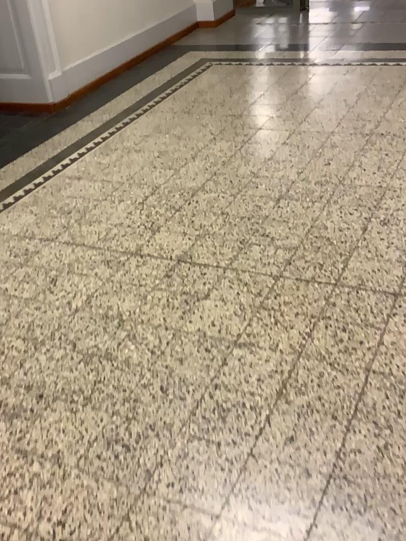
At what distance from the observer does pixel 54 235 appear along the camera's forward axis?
2.87 m

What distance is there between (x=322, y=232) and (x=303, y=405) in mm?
995

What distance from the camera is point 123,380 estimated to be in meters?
2.00

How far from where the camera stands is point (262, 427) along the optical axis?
5.86ft

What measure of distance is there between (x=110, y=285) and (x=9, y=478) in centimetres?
91

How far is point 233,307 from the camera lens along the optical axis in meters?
2.27

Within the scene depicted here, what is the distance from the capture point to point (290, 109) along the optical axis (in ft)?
13.1

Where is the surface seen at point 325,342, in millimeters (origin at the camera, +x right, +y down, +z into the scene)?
(372, 219, 2068)

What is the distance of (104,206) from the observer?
10.1ft

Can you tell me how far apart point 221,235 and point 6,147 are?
1841mm

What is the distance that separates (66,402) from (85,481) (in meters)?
0.31

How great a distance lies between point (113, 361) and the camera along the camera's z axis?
208cm

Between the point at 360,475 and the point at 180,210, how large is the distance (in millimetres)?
1602

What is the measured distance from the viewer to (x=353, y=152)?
3.33m

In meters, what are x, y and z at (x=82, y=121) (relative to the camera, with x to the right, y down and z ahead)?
(-0.76, -0.94, 4.17)

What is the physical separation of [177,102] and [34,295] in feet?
7.37

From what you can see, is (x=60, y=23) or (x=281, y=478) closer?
(x=281, y=478)

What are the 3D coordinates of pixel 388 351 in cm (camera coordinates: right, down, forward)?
(54, 24, 200)

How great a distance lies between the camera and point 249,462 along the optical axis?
1687 mm
